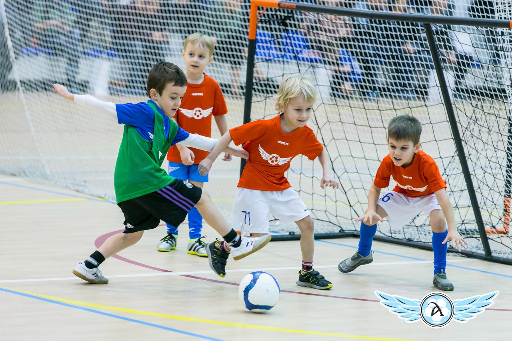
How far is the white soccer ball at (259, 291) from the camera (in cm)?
638.7
